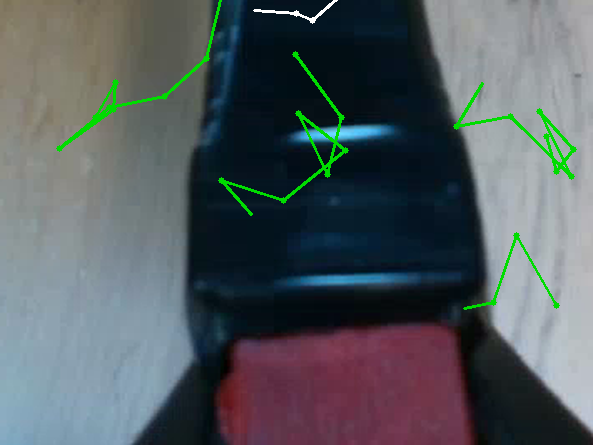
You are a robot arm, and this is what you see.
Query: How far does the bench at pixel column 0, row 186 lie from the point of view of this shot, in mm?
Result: ~271 mm.
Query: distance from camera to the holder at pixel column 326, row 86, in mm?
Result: ~97 mm.
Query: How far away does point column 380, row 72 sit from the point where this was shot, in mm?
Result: ~99 mm.
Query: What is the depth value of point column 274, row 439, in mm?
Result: ~86 mm.
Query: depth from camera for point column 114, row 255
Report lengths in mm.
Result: ~262 mm.
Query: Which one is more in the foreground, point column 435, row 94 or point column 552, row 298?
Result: Point column 435, row 94.
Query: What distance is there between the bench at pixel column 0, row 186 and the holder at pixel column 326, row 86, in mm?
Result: ~191 mm.
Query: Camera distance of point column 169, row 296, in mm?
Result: ~258 mm.
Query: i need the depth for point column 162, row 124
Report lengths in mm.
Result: ~276 mm.
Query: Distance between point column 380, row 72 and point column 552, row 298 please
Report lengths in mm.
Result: ~169 mm.
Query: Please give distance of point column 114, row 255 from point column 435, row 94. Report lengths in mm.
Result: ~176 mm.
